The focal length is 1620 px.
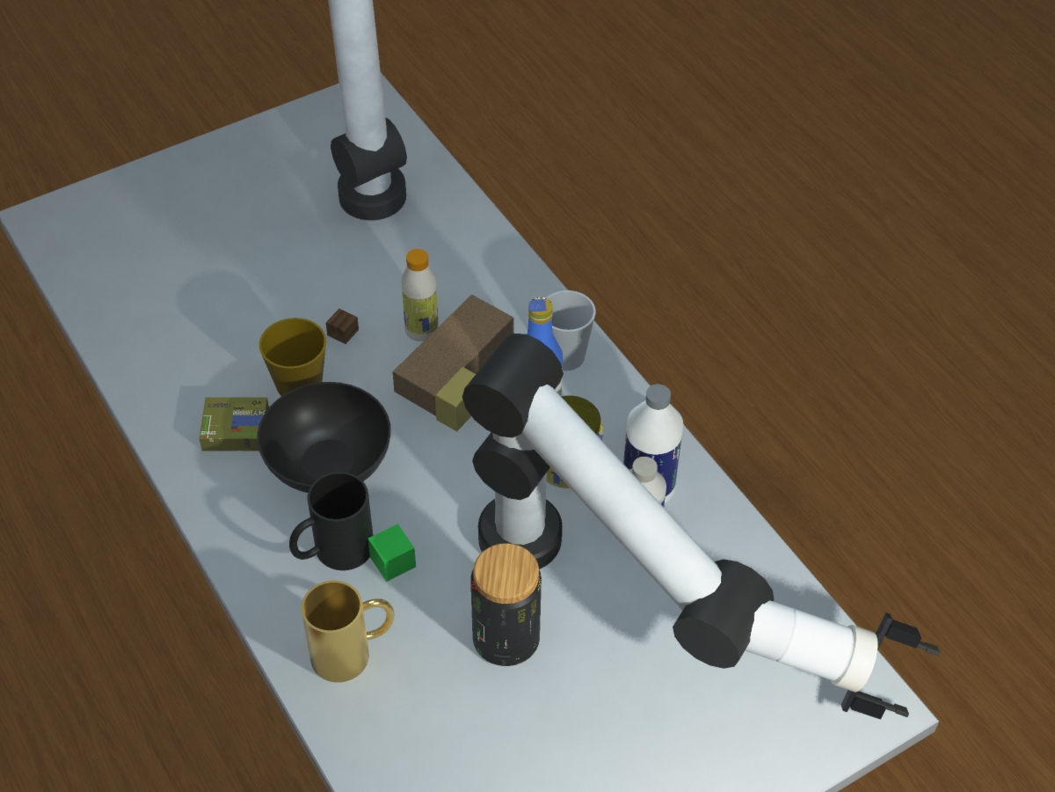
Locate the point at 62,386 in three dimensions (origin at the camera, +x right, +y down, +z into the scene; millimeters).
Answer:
(-907, -18, 3156)

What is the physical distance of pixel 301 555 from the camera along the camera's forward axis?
199.3 cm

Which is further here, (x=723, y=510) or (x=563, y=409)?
(x=723, y=510)

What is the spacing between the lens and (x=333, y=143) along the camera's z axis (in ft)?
7.749

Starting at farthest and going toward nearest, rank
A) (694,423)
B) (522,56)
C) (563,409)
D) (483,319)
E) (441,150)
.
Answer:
(522,56) > (694,423) > (441,150) > (483,319) > (563,409)

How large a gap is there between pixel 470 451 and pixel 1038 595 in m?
1.254

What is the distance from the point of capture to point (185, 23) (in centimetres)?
387.4

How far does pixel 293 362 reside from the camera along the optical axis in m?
2.224

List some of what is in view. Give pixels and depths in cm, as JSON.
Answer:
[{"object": "bowl", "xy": [323, 434], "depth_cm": 215.4}]

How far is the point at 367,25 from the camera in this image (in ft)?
7.174

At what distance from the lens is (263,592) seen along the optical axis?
6.571 feet

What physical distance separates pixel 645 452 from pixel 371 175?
64.6 centimetres

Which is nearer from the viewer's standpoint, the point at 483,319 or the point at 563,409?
the point at 563,409

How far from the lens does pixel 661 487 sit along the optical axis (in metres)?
1.990

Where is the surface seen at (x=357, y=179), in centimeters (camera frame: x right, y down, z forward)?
(-24.7, -31.3, 234.4)

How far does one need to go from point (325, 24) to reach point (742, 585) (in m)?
2.493

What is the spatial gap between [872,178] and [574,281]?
73.2 centimetres

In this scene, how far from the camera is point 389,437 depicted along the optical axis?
81.87 inches
